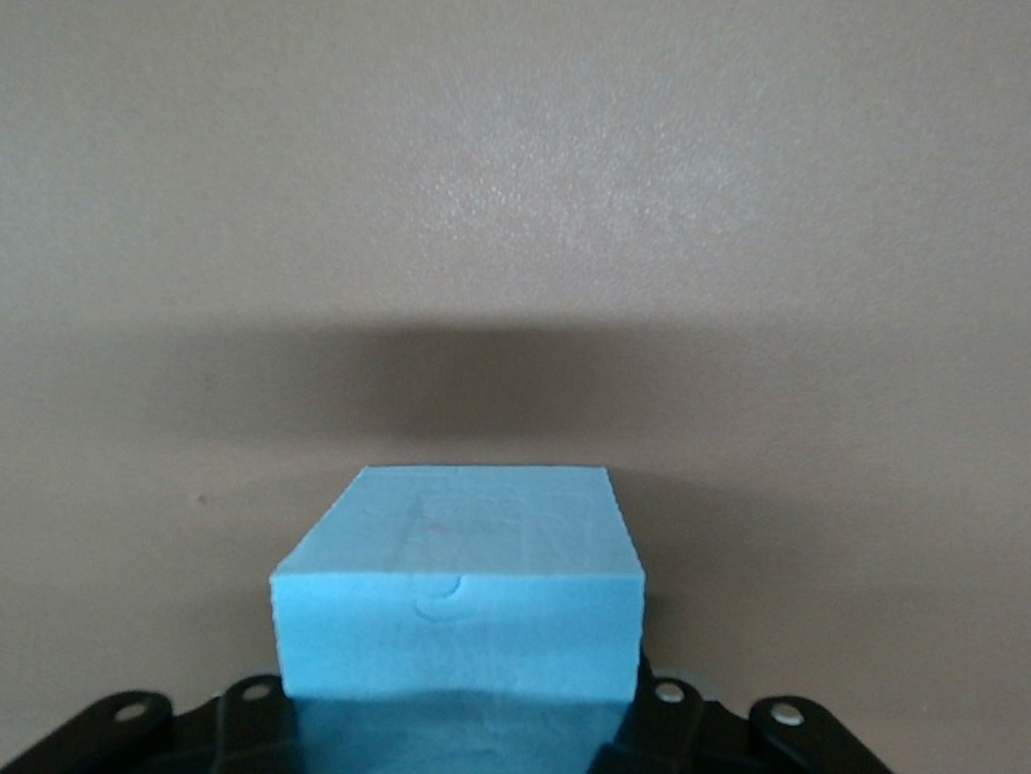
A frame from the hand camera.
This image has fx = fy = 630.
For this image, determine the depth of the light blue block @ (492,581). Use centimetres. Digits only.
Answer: 10.2
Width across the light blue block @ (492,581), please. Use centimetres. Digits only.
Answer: 6.1
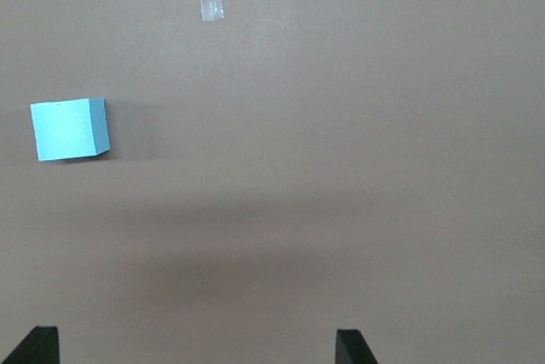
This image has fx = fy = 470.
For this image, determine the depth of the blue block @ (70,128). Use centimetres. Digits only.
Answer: 48.1
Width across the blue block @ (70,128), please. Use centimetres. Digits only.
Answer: 7.3
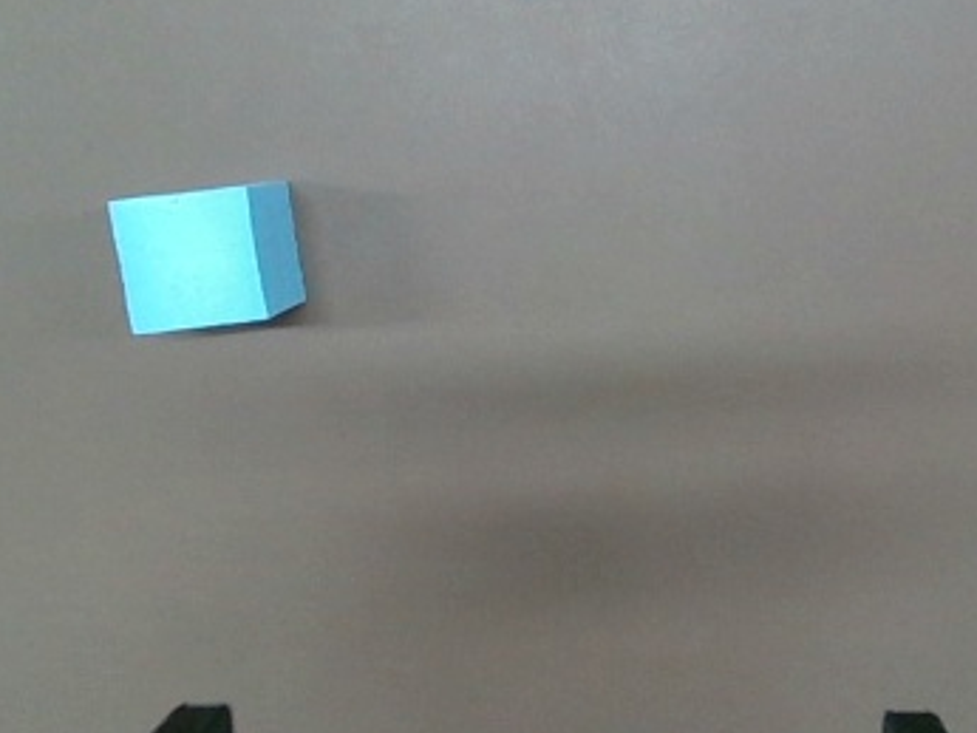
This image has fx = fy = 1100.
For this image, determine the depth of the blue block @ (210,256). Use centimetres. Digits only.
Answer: 47.5
